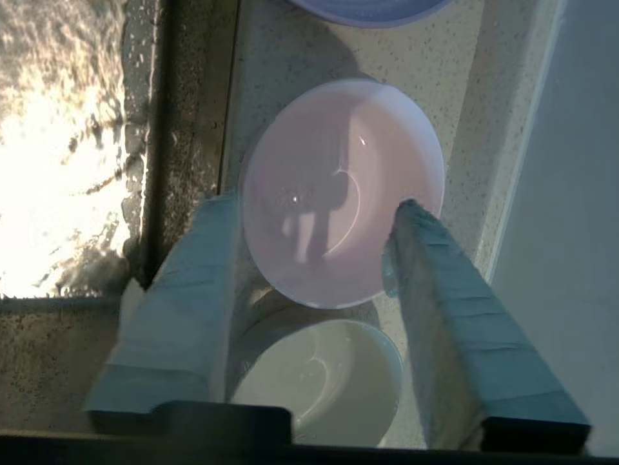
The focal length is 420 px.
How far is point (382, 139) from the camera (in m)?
0.258
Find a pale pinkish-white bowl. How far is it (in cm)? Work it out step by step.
Position in the image: (345, 159)
Edge pixels: (270, 282), (408, 97)
Span in pixels = sqrt((408 - 270)^2 + (282 - 97)^2) = 231 px
Physical span ≈ 13.5 cm
Depth = focal length * physical span / span in pixels = 420 * 13.5 / 231 = 24.5 cm
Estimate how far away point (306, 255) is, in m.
0.264
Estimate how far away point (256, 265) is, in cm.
24.6
